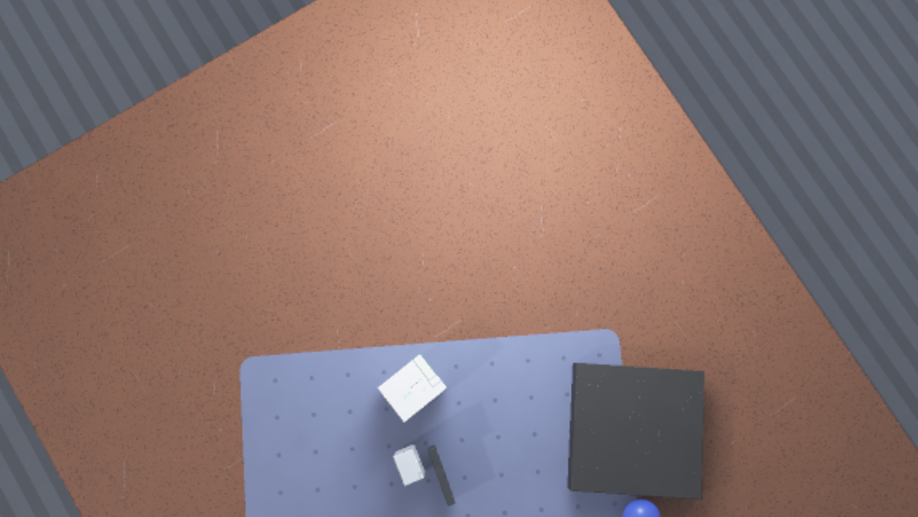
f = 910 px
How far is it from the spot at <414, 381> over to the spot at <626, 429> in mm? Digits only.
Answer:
253
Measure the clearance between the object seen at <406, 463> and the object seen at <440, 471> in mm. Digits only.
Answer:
13
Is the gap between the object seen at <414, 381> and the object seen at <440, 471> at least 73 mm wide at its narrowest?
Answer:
No
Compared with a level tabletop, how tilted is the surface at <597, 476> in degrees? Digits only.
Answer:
0
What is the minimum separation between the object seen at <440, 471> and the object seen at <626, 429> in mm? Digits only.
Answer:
133
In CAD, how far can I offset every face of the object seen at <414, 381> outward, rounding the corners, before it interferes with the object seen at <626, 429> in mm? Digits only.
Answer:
150
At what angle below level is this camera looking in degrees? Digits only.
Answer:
82
